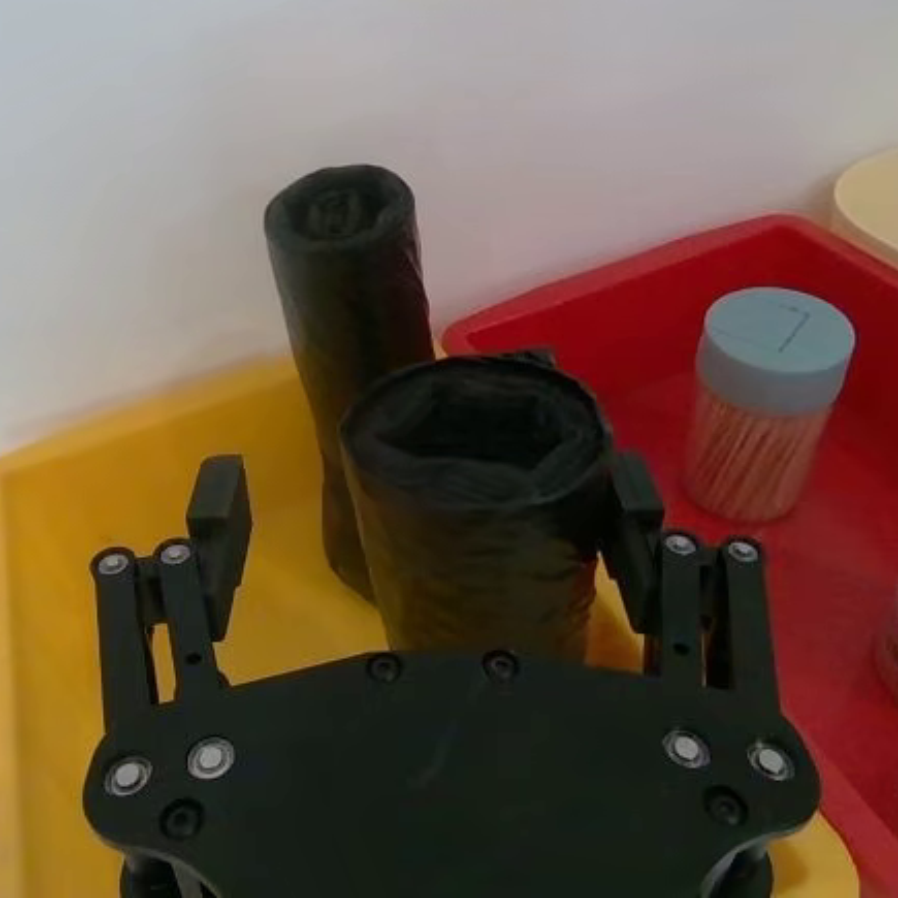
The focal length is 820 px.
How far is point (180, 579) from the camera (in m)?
0.150
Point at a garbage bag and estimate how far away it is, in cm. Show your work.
Position in the image: (461, 444)
Edge pixels: (354, 497), (603, 512)
Span in pixels = √((603 - 354)² + (512 - 497)²) = 249 px
Real span ≈ 5.0 cm
Distance = focal length × real span / span in pixels = 820 × 5.0 / 249 = 16.5 cm
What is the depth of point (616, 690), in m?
0.114
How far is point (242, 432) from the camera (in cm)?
34.9
